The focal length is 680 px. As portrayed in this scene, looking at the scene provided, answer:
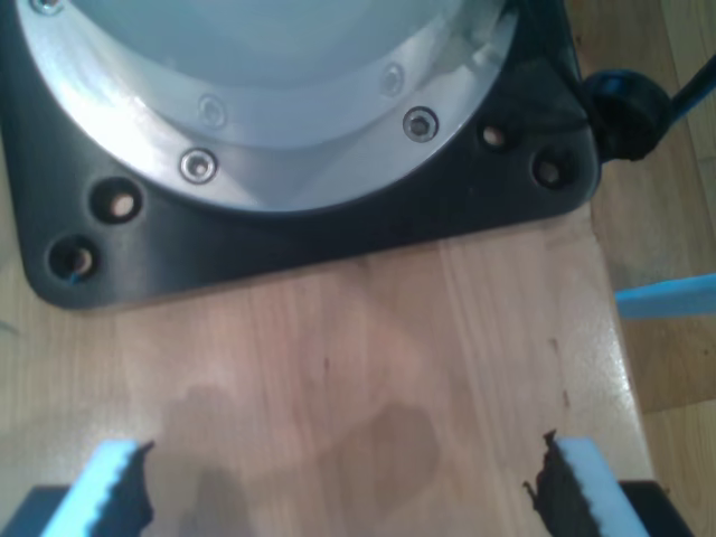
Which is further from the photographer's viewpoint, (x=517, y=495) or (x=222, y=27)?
(x=517, y=495)

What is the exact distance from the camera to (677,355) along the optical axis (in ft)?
3.074

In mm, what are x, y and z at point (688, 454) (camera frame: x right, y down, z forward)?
(444, 244, 928)

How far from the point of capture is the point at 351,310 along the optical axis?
0.174m

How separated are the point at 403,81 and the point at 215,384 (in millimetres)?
95

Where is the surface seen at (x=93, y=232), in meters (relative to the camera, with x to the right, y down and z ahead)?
(-0.065, -0.010, 0.167)

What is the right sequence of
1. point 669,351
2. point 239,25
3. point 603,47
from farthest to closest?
point 603,47, point 669,351, point 239,25

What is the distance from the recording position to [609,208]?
0.974m

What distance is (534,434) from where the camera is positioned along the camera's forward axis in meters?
0.174

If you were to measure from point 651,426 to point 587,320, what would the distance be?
33.35 inches

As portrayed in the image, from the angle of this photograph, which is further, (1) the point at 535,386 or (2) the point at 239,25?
(1) the point at 535,386

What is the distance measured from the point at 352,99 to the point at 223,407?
9.3 cm

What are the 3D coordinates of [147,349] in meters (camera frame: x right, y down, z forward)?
(-0.053, 0.019, 0.171)

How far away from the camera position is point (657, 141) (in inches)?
7.08

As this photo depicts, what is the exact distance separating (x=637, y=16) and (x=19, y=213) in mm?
1039

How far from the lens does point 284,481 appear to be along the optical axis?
17.0 centimetres

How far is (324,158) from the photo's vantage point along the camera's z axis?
139mm

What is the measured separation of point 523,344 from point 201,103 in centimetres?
10.5

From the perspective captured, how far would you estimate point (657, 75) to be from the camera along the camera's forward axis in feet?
3.293

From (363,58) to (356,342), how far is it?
9.2 cm

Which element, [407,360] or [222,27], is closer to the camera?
[222,27]

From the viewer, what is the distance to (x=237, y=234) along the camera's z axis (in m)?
0.161

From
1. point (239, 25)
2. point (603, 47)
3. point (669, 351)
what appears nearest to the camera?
point (239, 25)
